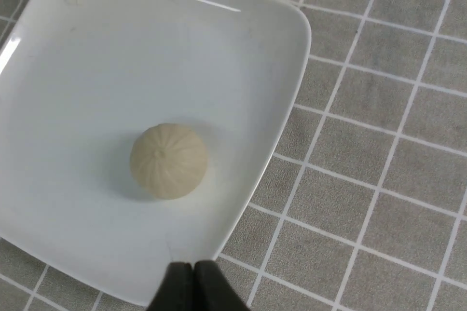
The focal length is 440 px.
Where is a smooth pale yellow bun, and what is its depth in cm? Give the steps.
Pixel: (169, 150)
Edge pixels: (142, 187), (196, 133)
Span in pixels = sqrt((196 - 142)^2 + (187 - 133)^2) = 76 px
True span: about 5.1 cm
Distance = focal length * true span / span in pixels = 440 * 5.1 / 76 = 29.5 cm
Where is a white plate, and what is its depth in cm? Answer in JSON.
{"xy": [116, 66], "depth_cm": 35.4}
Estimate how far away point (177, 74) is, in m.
0.338
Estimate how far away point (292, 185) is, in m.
0.298
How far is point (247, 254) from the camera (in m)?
0.292
